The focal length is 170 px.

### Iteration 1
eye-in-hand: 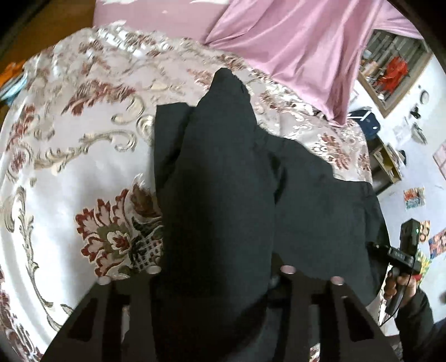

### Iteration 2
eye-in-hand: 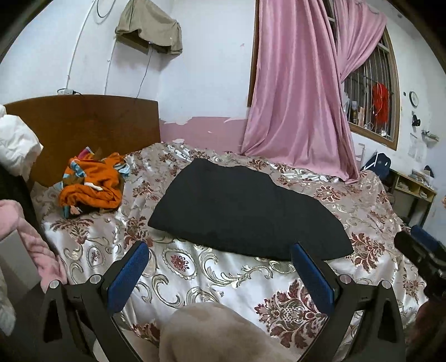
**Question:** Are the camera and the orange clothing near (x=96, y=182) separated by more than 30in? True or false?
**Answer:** False

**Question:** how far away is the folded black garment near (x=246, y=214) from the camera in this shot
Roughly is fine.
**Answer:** That's 16in.

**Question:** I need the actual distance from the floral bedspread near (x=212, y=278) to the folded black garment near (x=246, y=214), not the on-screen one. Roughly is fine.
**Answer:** It's about 6in.

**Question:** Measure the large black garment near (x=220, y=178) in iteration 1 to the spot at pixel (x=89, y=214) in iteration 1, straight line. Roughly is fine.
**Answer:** Straight line: 5in.

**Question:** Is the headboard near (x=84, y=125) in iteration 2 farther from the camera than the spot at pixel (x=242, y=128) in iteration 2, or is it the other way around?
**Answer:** It would be the spot at pixel (x=242, y=128) in iteration 2.

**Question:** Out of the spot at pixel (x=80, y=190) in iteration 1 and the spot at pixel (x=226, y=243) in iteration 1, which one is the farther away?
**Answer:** the spot at pixel (x=80, y=190) in iteration 1

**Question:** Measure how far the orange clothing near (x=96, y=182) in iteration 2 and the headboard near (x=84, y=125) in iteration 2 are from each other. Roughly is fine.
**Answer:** Roughly 19in in a straight line.

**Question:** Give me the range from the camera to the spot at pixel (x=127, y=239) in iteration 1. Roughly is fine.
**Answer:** I'd estimate 5in.

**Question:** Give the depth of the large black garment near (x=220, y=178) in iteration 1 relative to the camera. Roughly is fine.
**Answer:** Looks like 4in.

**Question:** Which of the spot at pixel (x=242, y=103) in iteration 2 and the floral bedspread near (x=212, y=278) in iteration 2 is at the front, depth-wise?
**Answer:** It looks like the floral bedspread near (x=212, y=278) in iteration 2 is nearer.

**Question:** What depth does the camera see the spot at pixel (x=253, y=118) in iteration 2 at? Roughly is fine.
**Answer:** Roughly 51in from the viewpoint.

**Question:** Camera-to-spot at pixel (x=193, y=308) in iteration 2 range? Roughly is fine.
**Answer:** I'd estimate 8in.

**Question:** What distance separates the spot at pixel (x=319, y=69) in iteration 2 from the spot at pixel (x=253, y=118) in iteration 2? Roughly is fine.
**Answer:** Close to 32in.

